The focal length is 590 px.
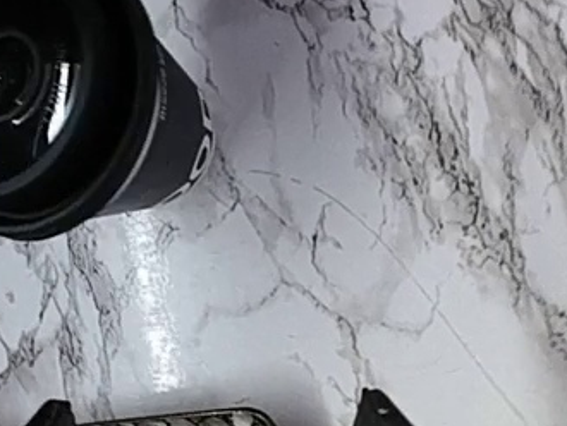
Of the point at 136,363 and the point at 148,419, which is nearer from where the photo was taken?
the point at 148,419

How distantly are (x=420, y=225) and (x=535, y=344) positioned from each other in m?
0.074

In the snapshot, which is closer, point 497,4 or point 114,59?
point 114,59

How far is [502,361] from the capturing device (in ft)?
0.792

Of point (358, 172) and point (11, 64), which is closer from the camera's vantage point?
point (11, 64)

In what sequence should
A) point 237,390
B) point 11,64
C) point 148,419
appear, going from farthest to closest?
point 237,390 > point 148,419 > point 11,64

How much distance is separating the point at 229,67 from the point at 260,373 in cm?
14.0

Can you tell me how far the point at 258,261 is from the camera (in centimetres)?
26.1

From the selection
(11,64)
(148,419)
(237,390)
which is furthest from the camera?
(237,390)

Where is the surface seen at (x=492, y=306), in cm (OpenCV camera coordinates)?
(8.9, 4.1, 24.3)

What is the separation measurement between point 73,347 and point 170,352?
0.052 metres

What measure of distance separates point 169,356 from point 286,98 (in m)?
0.130

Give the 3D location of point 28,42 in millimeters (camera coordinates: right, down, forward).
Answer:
(-70, -47, 148)

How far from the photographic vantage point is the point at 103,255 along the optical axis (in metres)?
0.275

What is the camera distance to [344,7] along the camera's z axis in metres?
0.257

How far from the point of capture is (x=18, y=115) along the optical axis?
0.148 m

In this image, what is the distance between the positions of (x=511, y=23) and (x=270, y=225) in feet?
0.463

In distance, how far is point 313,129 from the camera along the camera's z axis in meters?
0.259

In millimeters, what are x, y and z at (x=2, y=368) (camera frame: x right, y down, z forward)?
(-145, 87, 283)

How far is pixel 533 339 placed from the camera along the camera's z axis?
239mm

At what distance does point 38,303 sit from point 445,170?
205mm

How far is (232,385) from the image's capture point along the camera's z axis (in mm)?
262

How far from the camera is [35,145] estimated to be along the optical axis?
5.80 inches
